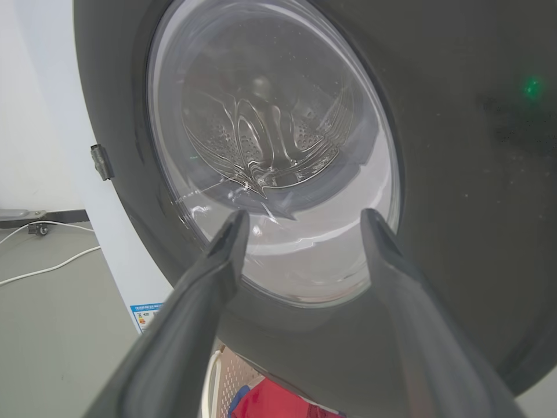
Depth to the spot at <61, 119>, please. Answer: around 39.6 cm
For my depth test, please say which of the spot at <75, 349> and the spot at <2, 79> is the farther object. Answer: the spot at <2, 79>
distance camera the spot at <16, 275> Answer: around 89.9 cm
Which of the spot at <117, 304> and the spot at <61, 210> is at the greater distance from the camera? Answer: the spot at <61, 210>
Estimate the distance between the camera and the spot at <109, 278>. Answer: around 86.8 cm
